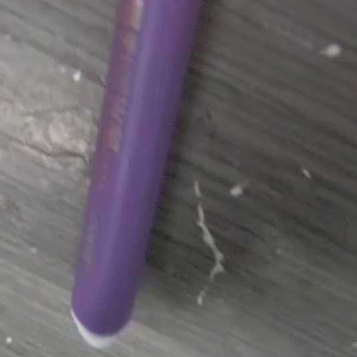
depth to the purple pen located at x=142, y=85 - 8 cm
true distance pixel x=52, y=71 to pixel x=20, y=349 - 8 cm
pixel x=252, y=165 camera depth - 10 cm
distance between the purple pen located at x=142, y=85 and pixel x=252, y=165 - 3 cm
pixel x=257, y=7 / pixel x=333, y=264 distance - 6 cm
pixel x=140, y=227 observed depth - 10 cm
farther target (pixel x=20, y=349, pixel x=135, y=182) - pixel x=20, y=349
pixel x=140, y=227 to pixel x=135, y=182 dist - 1 cm
